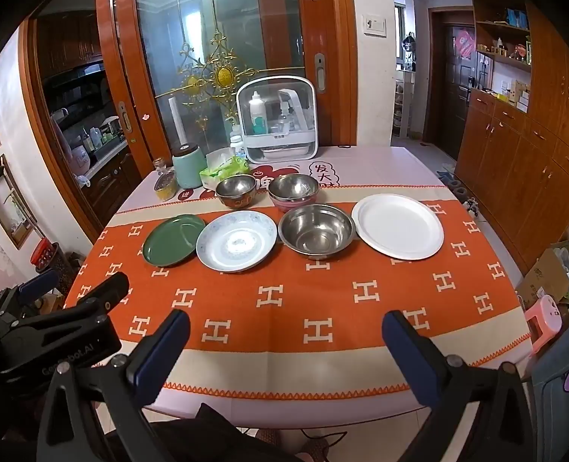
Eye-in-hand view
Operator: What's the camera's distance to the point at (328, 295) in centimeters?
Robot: 38.9
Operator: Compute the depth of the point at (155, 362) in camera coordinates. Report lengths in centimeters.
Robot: 7.3
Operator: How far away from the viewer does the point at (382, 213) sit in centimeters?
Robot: 53.3
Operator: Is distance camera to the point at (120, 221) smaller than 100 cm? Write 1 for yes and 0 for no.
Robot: 1
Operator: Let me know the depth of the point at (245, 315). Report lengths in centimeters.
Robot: 37.3
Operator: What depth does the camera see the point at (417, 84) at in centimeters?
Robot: 236.0
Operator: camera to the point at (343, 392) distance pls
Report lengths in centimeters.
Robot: 26.2
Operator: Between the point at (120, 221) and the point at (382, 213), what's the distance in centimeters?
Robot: 81.2
